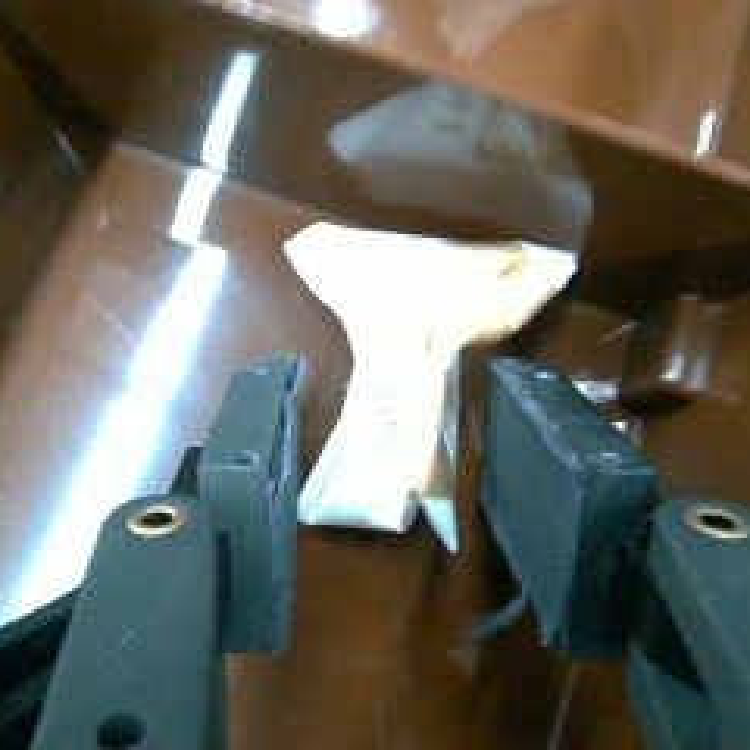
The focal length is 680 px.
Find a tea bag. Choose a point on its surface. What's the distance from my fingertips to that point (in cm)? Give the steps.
Where the fingertips would meet: pixel (392, 420), depth ≈ 11.4 cm
Tea bag: pixel (429, 295), depth ≈ 9.7 cm
Ahead = object depth - fingertip depth = 9.7 - 11.4 = -1.7 cm
Right of the fingertips ≈ 0.4 cm
Down from the fingertips ≈ -1.9 cm
Distance = sqrt(ahead^2 + right^2 + down^2) = sqrt((-1.7)^2 + 0.4^2 + (-1.9)^2) = 2.6 cm
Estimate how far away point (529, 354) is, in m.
0.121
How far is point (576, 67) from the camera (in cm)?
13.3
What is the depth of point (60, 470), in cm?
11.7
